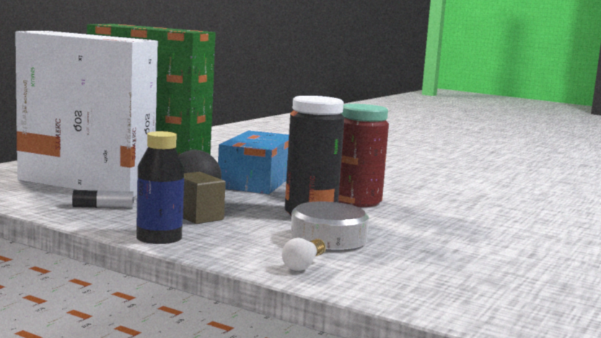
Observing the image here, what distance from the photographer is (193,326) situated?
2522 millimetres

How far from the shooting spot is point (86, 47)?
0.975m

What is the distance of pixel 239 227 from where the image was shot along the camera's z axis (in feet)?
2.940

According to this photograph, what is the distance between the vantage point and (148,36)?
106.4 cm

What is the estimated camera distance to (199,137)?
3.602 ft

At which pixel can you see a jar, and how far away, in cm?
[363, 154], 100.0 cm

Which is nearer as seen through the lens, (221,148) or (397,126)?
(221,148)

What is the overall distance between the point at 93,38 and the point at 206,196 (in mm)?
253

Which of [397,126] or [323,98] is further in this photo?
[397,126]

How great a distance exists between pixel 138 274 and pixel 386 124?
0.384m

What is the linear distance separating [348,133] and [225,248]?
10.36 inches

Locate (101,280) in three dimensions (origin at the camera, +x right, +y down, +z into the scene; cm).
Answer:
(-73.1, 40.9, 287.2)

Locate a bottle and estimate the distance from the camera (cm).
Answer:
[160, 191], 80.8 cm

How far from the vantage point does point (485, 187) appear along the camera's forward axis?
46.65 inches

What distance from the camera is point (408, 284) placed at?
2.445ft

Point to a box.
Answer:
(254, 161)

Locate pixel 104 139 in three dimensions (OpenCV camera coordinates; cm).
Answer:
(-24.8, -3.8, 98.9)

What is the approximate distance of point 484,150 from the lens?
1503 millimetres

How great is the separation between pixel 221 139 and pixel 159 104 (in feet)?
1.235

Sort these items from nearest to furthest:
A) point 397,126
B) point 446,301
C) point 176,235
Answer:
1. point 446,301
2. point 176,235
3. point 397,126

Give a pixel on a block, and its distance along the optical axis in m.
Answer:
(203,198), 0.897 m
